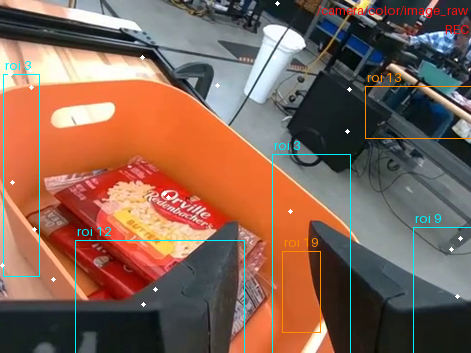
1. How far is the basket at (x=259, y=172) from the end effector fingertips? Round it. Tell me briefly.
roughly 19 cm
